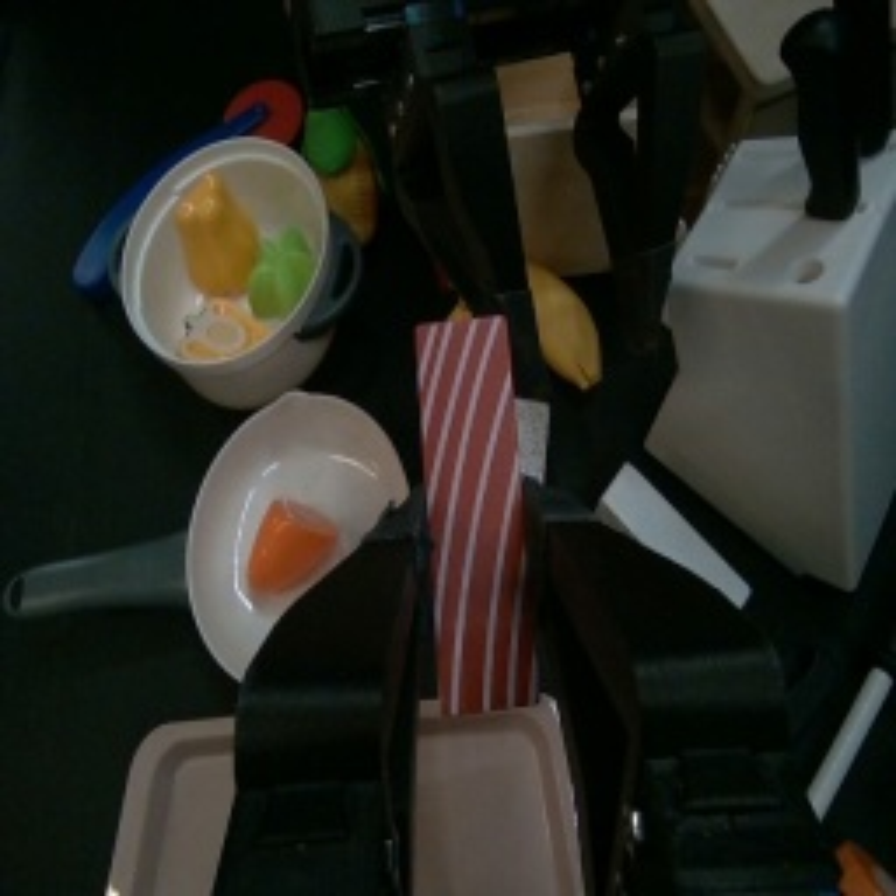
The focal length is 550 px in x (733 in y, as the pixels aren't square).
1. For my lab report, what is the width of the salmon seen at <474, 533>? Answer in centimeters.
2.2cm.
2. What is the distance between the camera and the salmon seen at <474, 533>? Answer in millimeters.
126mm.
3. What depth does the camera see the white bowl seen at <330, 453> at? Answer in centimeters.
29.9cm.
